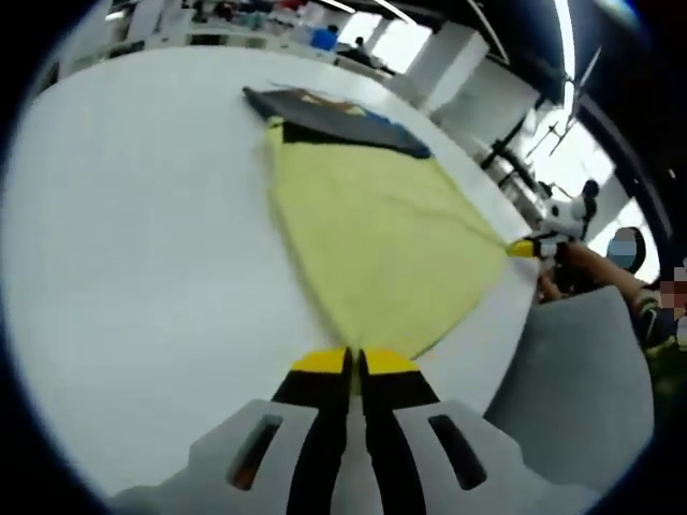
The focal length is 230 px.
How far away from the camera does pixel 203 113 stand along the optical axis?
0.19 m

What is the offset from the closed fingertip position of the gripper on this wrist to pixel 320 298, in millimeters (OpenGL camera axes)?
(-17, 22, -11)

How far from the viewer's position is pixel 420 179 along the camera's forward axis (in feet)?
1.01

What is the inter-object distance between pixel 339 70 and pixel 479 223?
36.54 inches

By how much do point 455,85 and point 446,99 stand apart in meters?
0.37

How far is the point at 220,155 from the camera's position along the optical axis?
16.5 cm

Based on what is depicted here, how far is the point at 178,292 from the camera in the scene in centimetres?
9.5

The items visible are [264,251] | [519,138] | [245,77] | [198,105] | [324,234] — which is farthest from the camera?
[519,138]

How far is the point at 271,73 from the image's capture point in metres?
0.38

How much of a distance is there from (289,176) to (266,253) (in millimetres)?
81

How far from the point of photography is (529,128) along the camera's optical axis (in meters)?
2.83

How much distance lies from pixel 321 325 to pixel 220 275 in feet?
0.21

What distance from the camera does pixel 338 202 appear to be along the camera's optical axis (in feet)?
0.63

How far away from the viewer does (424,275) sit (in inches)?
7.49

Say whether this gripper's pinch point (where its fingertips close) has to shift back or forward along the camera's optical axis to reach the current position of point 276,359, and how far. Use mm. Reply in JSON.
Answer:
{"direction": "back", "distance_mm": 22}

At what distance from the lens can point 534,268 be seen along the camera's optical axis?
39.4 cm

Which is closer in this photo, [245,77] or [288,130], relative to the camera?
[288,130]

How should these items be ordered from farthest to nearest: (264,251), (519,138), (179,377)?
1. (519,138)
2. (264,251)
3. (179,377)

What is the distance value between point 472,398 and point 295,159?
0.871 feet

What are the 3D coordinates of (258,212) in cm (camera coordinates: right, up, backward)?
(-6.7, 2.8, -15.0)

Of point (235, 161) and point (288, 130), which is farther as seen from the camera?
point (288, 130)

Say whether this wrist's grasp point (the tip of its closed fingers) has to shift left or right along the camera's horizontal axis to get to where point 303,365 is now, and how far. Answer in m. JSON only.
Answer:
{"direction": "left", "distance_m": 0.019}

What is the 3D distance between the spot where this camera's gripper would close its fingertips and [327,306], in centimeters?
2.4

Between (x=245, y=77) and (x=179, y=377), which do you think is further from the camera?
(x=245, y=77)

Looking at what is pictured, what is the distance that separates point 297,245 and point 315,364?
82 millimetres

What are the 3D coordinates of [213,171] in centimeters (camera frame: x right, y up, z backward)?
(-11.3, 6.6, -15.1)

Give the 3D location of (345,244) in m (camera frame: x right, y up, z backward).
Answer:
(-0.005, 0.006, -0.168)
